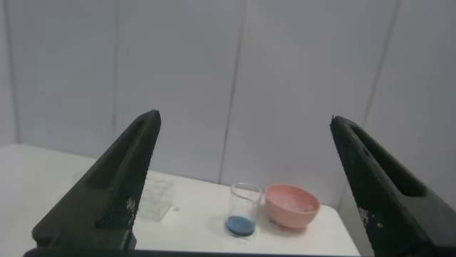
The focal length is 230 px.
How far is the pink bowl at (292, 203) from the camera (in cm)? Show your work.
True size ≈ 14.4 cm
Edge pixels: (266, 206), (319, 206)
Size in pixels = 319 - 266 = 53 px
Distance = focal length * true size / size in pixels = 230 * 14.4 / 53 = 62.5 cm
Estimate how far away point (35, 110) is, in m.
0.851
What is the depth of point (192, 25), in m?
0.695
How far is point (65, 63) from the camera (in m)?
0.789
